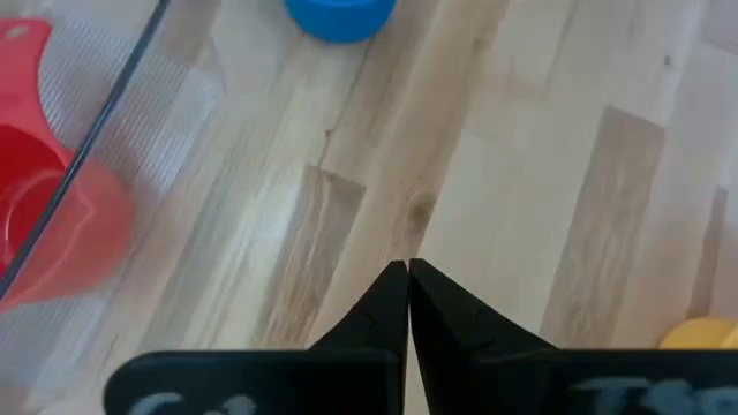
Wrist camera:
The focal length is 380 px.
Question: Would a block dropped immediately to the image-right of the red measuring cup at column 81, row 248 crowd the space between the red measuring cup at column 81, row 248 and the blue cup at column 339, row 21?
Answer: Yes

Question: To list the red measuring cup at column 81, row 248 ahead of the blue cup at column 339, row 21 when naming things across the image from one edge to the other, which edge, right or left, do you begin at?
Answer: Left

